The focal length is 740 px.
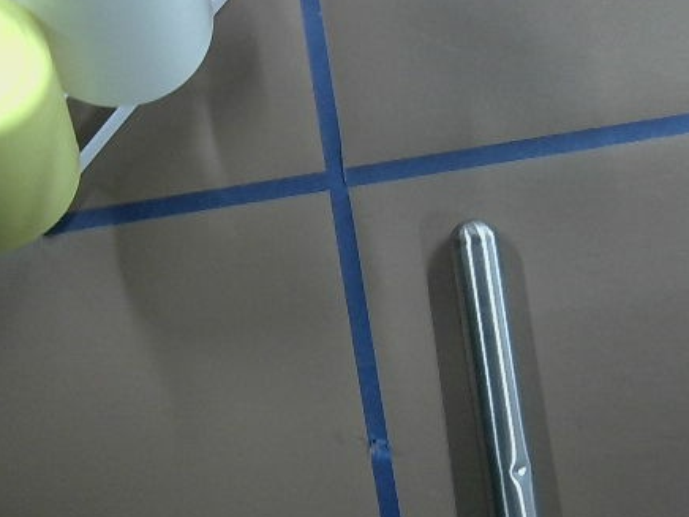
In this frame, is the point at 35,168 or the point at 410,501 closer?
the point at 35,168

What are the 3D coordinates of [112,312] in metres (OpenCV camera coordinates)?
(-0.115, 0.027, 0.367)

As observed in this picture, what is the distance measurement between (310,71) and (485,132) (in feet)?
0.303

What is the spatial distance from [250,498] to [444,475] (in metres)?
0.096

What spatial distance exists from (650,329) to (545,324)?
0.168 feet

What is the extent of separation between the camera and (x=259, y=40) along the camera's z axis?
36.4cm

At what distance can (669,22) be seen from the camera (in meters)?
0.360

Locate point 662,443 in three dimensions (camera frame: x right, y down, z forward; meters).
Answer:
(0.156, 0.091, 0.363)

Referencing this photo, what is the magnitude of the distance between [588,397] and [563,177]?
4.28 inches

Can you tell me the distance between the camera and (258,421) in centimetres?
36.7

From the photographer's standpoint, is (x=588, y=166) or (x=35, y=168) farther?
(x=588, y=166)

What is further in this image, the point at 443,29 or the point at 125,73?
the point at 443,29

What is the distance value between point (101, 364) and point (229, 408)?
0.067 meters

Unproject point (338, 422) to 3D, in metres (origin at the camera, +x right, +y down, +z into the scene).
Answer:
(-0.003, 0.081, 0.366)

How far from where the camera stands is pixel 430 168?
36.3 centimetres

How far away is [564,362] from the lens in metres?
0.364

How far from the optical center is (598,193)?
362 millimetres

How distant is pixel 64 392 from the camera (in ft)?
1.207

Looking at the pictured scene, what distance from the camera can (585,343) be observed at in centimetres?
36.3

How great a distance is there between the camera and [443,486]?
0.366m

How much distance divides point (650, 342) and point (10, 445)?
0.320m
